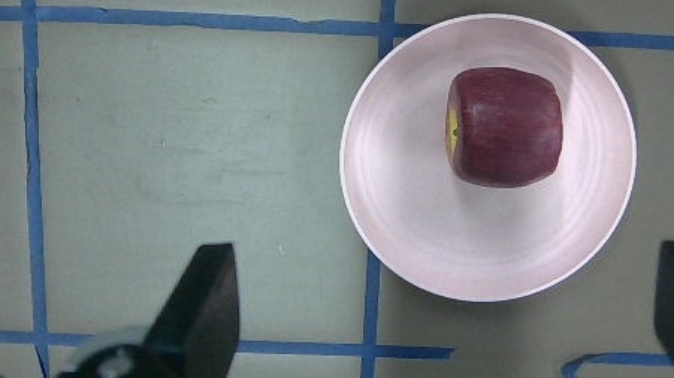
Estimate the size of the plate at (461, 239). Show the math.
True size: about 19.5 cm
Edge pixels: (339, 157), (635, 157)
Size in pixels = 635 - 339 = 296 px
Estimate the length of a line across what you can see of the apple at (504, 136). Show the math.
True size: about 7.1 cm
Edge pixels: (504, 67), (504, 187)
Size in pixels = 187 - 67 = 120 px
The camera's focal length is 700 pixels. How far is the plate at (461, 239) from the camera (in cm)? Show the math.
Distance = focal length * true size / size in pixels = 700 * 19.5 / 296 = 46.1 cm
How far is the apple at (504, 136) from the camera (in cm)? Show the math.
Distance = focal length * true size / size in pixels = 700 * 7.1 / 120 = 41.4 cm
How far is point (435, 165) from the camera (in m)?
0.48
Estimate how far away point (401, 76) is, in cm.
46.0
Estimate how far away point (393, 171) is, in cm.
47.9
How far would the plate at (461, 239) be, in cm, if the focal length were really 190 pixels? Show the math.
Distance = focal length * true size / size in pixels = 190 * 19.5 / 296 = 12.5 cm
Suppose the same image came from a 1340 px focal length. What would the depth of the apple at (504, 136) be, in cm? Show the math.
Distance = focal length * true size / size in pixels = 1340 * 7.1 / 120 = 79.3 cm
